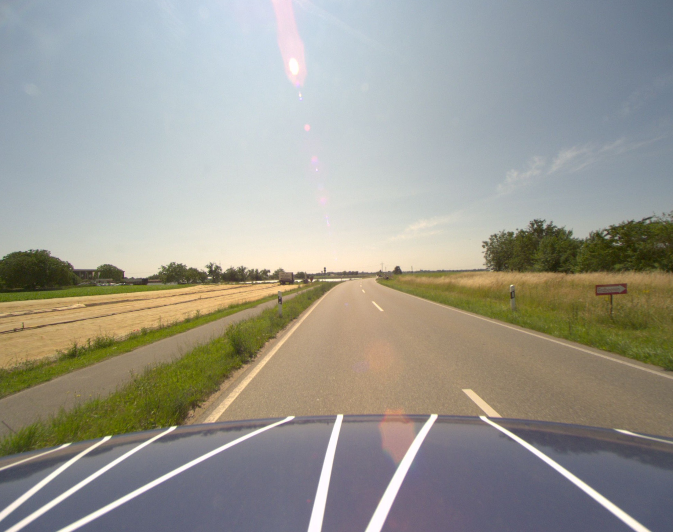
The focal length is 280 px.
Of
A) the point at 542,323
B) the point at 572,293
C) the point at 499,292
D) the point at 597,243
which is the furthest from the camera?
the point at 597,243

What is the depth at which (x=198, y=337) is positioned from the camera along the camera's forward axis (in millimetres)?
10355

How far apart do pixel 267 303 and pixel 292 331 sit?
14914mm

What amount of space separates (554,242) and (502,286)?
70.3 feet

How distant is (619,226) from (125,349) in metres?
30.1

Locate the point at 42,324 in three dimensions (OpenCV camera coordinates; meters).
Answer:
(-18.37, 3.67, 17.58)

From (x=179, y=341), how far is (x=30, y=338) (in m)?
9.71

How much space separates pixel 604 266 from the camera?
25254 millimetres

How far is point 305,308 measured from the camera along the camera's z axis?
12.8m

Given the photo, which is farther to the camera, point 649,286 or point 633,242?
point 633,242

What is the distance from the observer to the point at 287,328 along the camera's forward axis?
8590 mm

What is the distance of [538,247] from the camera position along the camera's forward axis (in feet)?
109

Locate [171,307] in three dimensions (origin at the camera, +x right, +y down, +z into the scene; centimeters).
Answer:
(-1481, 378, 2517)

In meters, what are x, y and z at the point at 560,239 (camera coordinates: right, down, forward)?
(28.29, -3.33, 34.84)

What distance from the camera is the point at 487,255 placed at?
49.8 m

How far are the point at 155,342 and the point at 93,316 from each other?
1521 centimetres

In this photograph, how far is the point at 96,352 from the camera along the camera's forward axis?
8652 millimetres

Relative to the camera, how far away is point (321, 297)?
766 inches

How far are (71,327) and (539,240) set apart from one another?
4651 centimetres

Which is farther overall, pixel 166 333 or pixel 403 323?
pixel 166 333

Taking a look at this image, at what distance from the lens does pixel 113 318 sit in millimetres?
19031

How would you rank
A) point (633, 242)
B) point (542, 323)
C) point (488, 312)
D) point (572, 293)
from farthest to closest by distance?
1. point (633, 242)
2. point (572, 293)
3. point (488, 312)
4. point (542, 323)

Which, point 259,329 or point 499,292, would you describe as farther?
point 499,292
